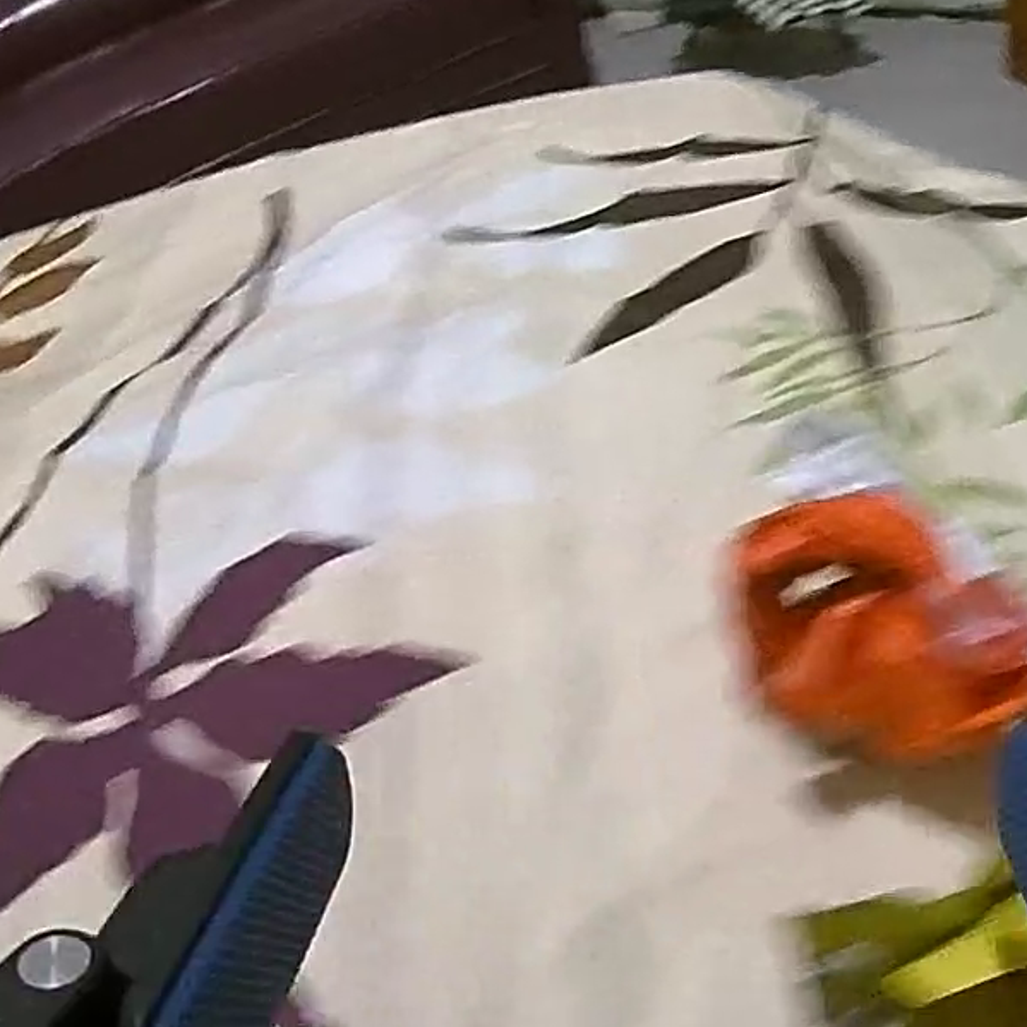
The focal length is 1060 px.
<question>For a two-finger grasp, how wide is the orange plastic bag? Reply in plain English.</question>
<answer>It's about 0.05 meters across.</answer>
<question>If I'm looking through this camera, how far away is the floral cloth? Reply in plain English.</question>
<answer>0.26 meters.</answer>
